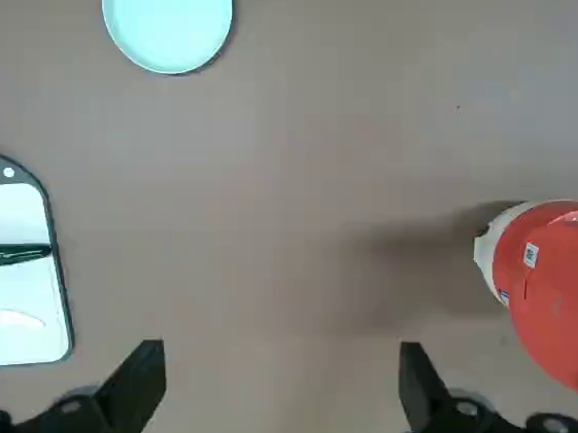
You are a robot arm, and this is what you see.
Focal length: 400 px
- Estimate the distance between the camera and the spot at [82, 320]. Use centimeters.
- around 68.6cm
- Estimate the distance between the camera and the spot at [63, 214]. Use centimeters.
- around 65.6cm
- Estimate the distance between the camera and the spot at [292, 86]. Use centimeters.
- around 60.6cm
- Estimate the distance between the camera and the spot at [405, 164]. Use centimeters.
- around 61.9cm
